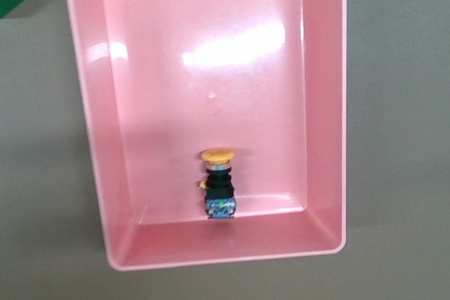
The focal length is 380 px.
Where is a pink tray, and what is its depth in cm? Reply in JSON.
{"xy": [209, 40], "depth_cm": 42.7}
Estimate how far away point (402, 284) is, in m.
0.501
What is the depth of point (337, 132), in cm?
36.6
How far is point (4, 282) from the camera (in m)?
0.508
